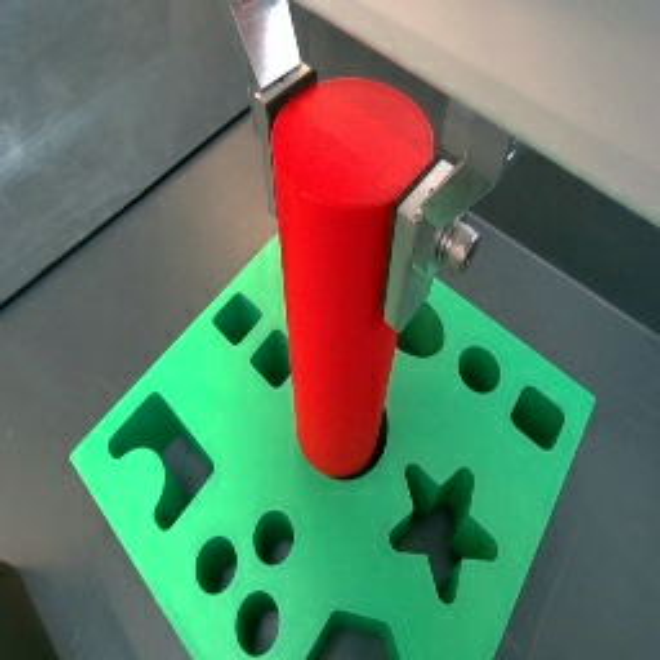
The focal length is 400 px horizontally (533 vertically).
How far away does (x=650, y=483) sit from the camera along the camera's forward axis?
268mm

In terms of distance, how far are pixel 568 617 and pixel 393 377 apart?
5.78 inches

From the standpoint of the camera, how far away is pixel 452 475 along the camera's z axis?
227mm

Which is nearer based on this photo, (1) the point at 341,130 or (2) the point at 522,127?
(2) the point at 522,127

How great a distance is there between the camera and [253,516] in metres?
0.219

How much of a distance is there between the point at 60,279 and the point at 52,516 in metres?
0.170

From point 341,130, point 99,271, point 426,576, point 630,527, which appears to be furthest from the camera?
point 99,271

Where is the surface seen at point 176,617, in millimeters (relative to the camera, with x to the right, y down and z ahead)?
(-72, 107, 198)

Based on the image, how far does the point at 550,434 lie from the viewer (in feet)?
0.819

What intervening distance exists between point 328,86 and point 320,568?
0.169 meters

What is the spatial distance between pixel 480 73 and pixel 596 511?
27.3 cm

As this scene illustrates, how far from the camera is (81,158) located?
1.263 ft

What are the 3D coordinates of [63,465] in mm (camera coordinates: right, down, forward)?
(-187, 73, 287)

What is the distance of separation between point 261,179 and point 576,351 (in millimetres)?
313

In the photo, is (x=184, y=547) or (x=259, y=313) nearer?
(x=184, y=547)

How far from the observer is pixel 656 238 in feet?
0.948

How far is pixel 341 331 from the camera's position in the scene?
5.54 inches

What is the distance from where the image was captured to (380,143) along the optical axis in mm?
119

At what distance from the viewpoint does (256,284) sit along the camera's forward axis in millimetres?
291

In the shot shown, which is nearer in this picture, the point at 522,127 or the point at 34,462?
the point at 522,127

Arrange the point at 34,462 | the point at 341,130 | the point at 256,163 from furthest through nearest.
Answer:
the point at 256,163
the point at 34,462
the point at 341,130

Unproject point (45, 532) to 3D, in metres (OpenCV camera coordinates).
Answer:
(-0.186, 0.102, 0.266)

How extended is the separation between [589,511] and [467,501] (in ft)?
0.327
